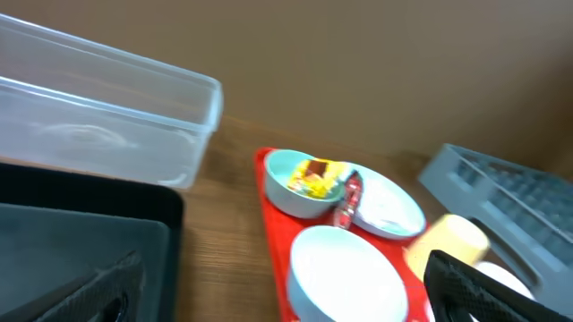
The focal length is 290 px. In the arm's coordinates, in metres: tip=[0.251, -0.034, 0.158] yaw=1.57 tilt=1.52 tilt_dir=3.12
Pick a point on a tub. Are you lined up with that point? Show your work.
Tub: pixel (106, 116)
Where the gripper would land if lowered vertically: below the picture
Gap right in the picture: about -0.161 m
Gap up in the picture: about 0.210 m
Picture right, in the arm's axes = (cos(yaw), sin(yaw)) = (cos(1.57), sin(1.57)) = (0.001, 1.000)
Picture up, in the arm's axes = (-sin(yaw), cos(yaw)) = (-1.000, 0.001)
Move = gap right * picture right + gap up * picture up = -0.161 * (0.001, 1.000) + 0.210 * (-1.000, 0.001) = (-0.210, -0.161) m
Target = tip + move = (0.251, -0.034) + (-0.210, -0.161) = (0.041, -0.195) m
Length of the move = sqrt((-0.210)^2 + (-0.161)^2) = 0.265 m
Lined up (within 0.02 m)? 0.265 >= 0.02, so no
